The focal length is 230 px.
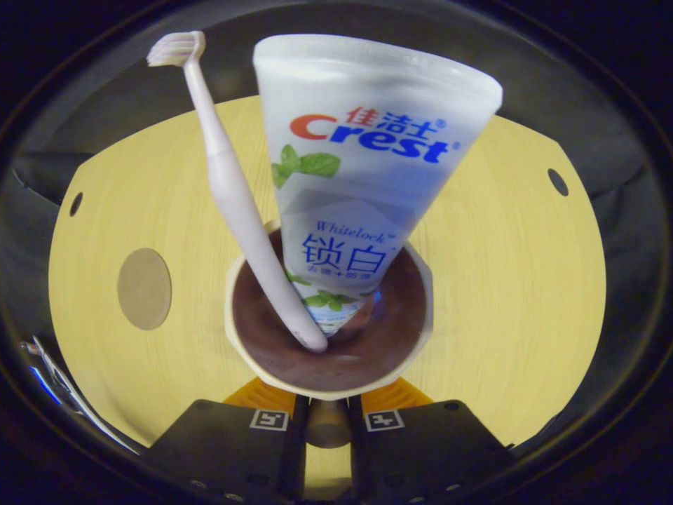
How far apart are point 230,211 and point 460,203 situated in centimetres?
22.0

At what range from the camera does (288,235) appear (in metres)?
0.07

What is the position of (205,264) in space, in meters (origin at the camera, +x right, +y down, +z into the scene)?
(-0.119, 0.012, 0.179)

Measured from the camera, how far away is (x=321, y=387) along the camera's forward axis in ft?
0.24

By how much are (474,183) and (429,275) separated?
209 mm

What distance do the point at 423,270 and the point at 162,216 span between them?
0.833 feet

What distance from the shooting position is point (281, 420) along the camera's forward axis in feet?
0.19

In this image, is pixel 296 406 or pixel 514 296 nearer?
pixel 296 406

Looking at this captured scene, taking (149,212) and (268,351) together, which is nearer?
(268,351)

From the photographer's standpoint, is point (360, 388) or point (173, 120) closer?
point (360, 388)

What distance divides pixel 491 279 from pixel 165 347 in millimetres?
332

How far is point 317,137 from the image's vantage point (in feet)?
0.13

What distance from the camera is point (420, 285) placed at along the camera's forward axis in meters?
0.08

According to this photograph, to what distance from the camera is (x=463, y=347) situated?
0.551 feet

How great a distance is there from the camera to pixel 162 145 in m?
0.21

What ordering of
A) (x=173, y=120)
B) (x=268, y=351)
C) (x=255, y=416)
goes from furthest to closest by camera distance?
(x=173, y=120), (x=268, y=351), (x=255, y=416)

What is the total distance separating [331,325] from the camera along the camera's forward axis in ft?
0.32

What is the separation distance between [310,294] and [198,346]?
15.7 cm

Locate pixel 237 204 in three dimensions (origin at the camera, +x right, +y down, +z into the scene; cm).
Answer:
(-2.9, -1.6, 6.0)

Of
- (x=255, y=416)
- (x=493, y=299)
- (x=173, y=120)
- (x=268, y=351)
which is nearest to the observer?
(x=255, y=416)

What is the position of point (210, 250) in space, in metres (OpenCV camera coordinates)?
(-0.114, -0.002, 0.182)

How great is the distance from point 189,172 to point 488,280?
345 mm

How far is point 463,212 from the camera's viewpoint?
0.662 feet
